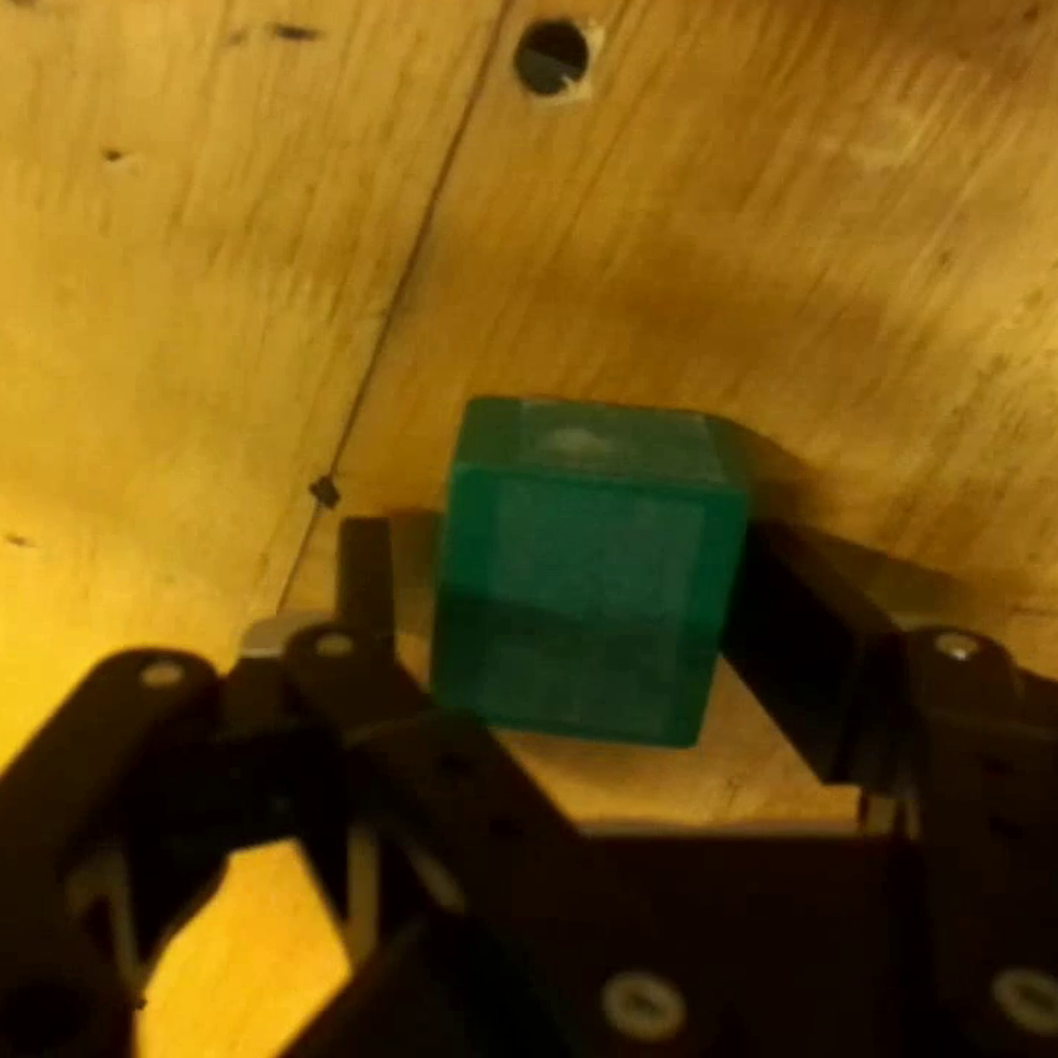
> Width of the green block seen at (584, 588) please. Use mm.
~38 millimetres.
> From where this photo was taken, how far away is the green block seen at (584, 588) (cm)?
~14.2 centimetres.
